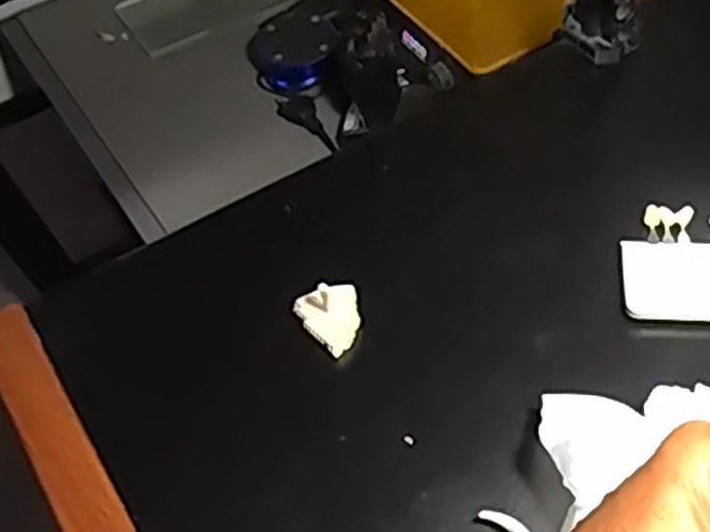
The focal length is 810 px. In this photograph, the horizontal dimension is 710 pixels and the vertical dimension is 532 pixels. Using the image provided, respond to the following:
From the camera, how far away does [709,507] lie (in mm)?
206

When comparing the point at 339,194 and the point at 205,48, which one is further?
the point at 205,48

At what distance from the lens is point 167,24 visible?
105.1cm

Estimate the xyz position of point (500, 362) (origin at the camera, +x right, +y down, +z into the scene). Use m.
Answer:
(0.070, 0.046, 0.381)

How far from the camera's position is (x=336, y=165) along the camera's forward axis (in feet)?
1.570

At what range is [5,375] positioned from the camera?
41.4 cm

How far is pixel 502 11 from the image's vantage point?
2.334 feet

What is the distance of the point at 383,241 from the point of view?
0.462 meters

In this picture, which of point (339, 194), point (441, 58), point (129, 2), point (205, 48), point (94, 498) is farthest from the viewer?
point (205, 48)

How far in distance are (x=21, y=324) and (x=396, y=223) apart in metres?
0.193

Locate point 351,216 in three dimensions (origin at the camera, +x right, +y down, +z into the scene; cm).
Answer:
(0.0, -2.8, 47.1)

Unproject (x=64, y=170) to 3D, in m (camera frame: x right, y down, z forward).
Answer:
(-0.392, -0.132, 1.219)

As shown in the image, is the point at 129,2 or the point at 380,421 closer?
the point at 380,421

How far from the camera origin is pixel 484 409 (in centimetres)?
36.9

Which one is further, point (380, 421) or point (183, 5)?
point (183, 5)

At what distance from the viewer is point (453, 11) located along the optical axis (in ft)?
2.355

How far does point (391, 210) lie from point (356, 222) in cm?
2.1

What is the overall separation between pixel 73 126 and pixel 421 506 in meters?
0.934

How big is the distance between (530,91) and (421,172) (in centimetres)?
10.6

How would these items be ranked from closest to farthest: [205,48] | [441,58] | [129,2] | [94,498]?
[94,498], [441,58], [129,2], [205,48]

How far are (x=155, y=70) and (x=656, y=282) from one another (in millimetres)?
870

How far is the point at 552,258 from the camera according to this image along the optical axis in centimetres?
41.4

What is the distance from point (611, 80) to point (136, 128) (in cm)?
82.5
